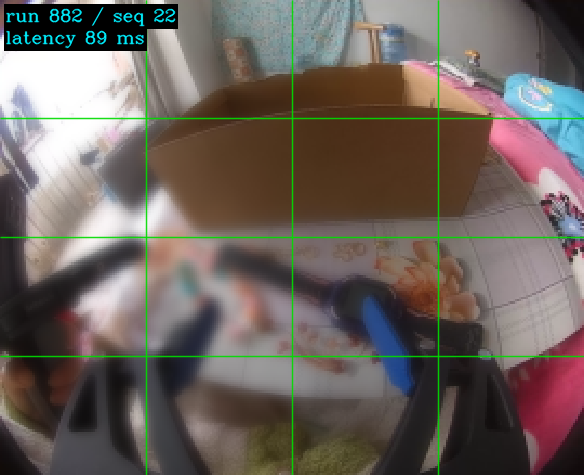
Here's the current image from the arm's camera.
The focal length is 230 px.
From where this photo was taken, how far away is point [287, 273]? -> Roughly 17.8cm.
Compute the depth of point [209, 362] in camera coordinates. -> Roughly 15.2cm.
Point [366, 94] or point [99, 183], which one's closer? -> Point [366, 94] is in front.
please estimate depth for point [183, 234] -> 25.1cm, roughly.
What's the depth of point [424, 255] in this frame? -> The depth is 16.9cm.
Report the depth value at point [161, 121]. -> 145.4cm.
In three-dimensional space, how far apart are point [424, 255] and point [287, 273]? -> Just about 12.0cm.
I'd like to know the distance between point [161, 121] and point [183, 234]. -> Roughly 181.8cm in a straight line.
